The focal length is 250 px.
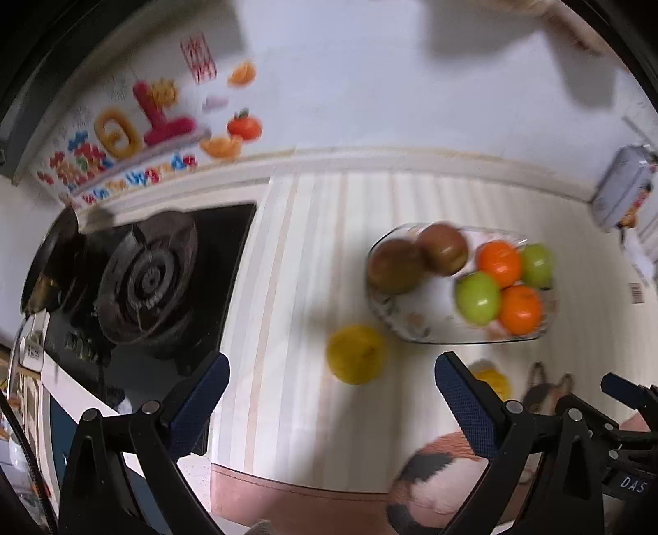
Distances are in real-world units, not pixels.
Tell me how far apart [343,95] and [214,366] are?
0.37 meters

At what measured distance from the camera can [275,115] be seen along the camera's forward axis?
329 mm

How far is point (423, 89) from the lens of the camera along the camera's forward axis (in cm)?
26.6

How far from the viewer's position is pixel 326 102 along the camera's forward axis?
30.7cm

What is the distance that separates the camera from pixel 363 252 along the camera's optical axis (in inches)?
13.62

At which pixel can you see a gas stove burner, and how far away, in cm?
(148, 283), 35.0 cm

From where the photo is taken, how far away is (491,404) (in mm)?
64

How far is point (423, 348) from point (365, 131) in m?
0.33

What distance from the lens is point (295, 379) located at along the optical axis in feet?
0.92

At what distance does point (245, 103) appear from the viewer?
30.6cm

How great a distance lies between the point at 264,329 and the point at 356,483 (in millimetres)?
224

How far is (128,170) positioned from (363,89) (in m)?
0.53

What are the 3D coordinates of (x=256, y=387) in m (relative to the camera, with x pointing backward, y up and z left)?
(-0.281, -0.133, 0.092)

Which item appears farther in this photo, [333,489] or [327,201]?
[327,201]

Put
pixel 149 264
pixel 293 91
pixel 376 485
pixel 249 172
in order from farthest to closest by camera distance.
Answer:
1. pixel 249 172
2. pixel 149 264
3. pixel 293 91
4. pixel 376 485

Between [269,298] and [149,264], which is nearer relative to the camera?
[269,298]

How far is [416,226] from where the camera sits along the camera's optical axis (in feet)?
1.06

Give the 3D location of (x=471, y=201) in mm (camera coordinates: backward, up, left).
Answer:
(-365, 133, -239)

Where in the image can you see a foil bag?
(625, 185)

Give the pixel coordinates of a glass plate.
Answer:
(415, 329)

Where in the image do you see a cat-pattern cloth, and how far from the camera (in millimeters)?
(432,473), 209 millimeters
